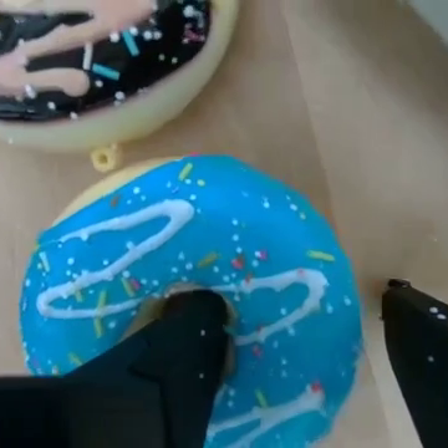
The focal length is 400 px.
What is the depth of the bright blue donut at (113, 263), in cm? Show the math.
True size ≈ 7.5 cm
Opposite edges: (47, 229), (358, 362)
Size in the image = √((358 − 47)² + (362 − 229)²) = 338 px
Distance from the camera = focal length × true size / size in the image = 400 × 7.5 / 338 = 8.9 cm
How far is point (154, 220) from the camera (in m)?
0.081
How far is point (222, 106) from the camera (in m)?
0.107
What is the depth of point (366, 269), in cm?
11.2
